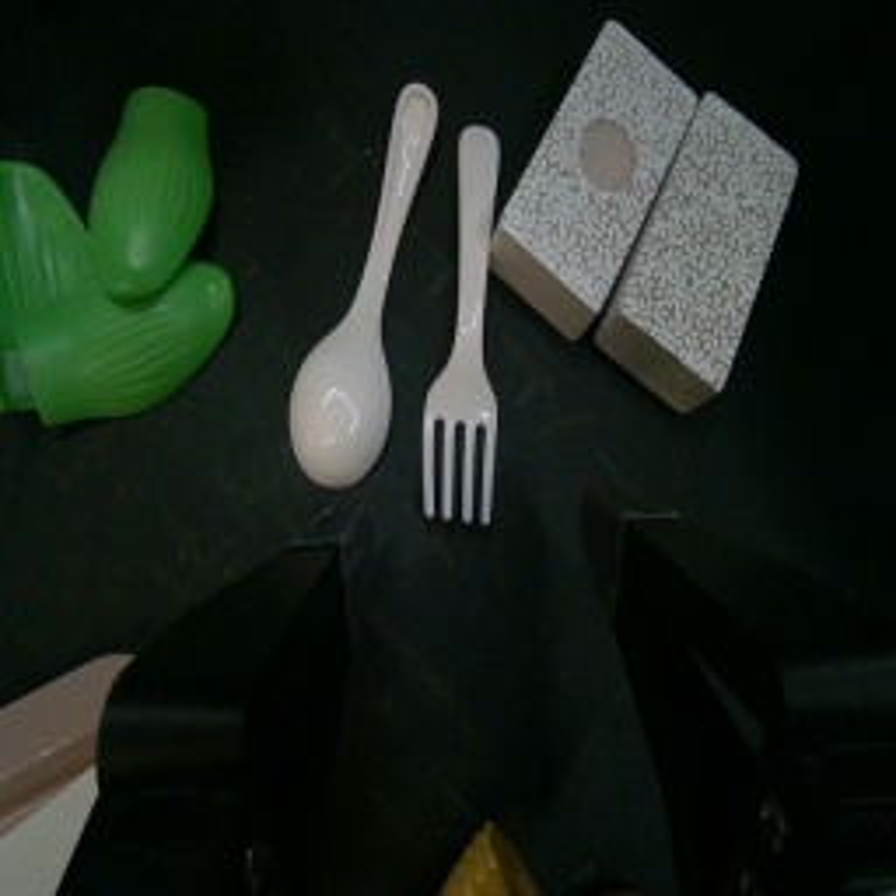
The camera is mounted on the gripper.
[request] I'm curious how wide the white flat-topped box at (575, 215) is.
1) 0.063 meters
2) 0.039 meters
[reply] 2)
[request] Estimate the camera's range to the white flat-topped box at (575, 215).
1) 0.357 meters
2) 0.087 meters
3) 0.043 meters
4) 0.176 meters
[reply] 4)
